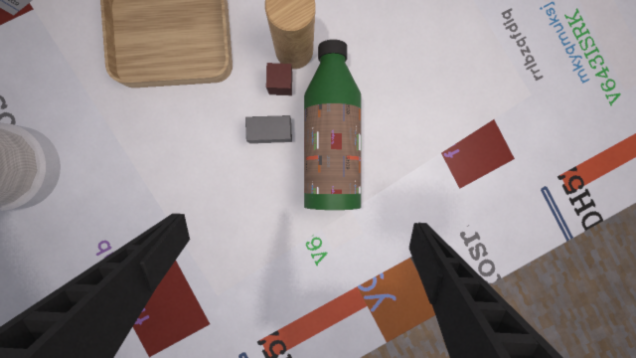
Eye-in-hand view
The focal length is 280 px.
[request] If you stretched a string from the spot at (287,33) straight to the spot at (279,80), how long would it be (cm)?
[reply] ~5.8 cm
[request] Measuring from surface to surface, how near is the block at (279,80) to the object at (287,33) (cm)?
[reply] ~0.4 cm
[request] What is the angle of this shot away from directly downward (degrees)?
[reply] ~2°
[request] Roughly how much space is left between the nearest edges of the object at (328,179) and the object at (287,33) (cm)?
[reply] ~0.6 cm
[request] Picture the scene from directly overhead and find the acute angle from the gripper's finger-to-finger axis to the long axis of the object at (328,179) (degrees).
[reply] ~88°
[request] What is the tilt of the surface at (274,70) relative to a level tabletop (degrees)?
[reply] ~0°
